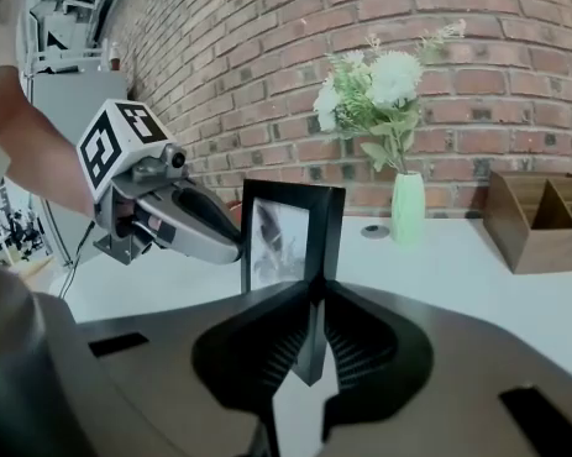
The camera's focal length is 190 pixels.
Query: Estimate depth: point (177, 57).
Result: I'd say 498 mm.
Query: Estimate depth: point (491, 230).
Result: I'd say 219 mm.
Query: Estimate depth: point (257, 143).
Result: I'd say 484 mm.
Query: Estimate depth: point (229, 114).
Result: I'd say 489 mm.
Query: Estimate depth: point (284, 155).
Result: I'd say 457 mm.
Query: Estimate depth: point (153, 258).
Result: I'd say 443 mm.
